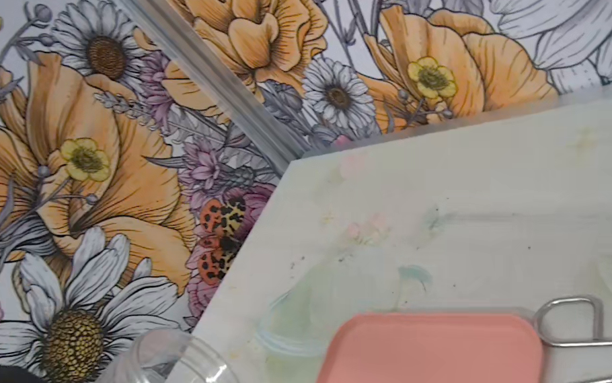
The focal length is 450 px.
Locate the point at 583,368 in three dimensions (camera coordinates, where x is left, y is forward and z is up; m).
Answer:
(-0.190, 0.276, -0.112)

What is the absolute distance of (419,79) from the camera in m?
0.601

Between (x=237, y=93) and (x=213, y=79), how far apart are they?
0.139 feet

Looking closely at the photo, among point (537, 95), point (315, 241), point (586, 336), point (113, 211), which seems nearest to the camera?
point (586, 336)

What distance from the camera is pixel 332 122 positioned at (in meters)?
0.769

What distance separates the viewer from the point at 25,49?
26.64 inches

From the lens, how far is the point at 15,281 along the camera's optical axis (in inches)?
24.99

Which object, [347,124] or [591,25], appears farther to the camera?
[347,124]

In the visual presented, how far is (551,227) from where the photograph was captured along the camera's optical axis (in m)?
0.370

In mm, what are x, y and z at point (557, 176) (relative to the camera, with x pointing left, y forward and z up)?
(-231, 403, 12)

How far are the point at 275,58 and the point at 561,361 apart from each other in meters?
0.567

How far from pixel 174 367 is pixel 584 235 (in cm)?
32.6

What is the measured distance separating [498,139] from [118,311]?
58.3 centimetres

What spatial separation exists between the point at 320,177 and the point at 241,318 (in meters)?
0.238

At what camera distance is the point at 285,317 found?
22.23 inches

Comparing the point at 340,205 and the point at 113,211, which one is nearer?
the point at 340,205

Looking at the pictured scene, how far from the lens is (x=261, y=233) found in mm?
754

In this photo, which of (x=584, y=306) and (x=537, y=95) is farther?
(x=537, y=95)

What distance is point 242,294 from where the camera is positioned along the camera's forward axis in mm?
679

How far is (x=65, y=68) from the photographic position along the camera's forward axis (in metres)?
0.701

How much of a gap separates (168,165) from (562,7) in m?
0.577

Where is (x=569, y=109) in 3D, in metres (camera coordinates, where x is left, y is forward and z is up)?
(-0.262, 0.448, 0.073)

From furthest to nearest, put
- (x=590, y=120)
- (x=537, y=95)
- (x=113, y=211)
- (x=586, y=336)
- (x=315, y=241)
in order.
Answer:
1. (x=113, y=211)
2. (x=315, y=241)
3. (x=537, y=95)
4. (x=590, y=120)
5. (x=586, y=336)
